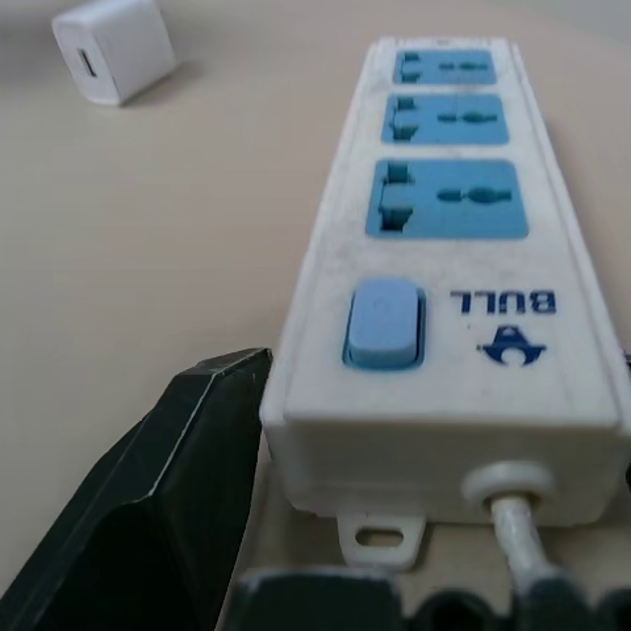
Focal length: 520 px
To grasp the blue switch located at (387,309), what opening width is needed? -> It's about 1.1 centimeters across.
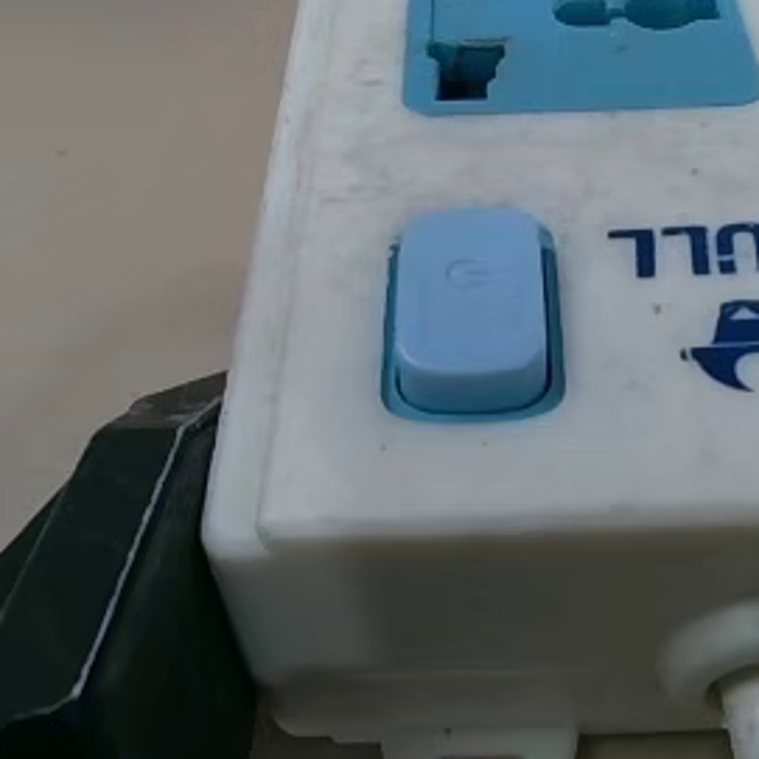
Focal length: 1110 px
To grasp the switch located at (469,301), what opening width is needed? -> It's about 1.0 centimeters across.
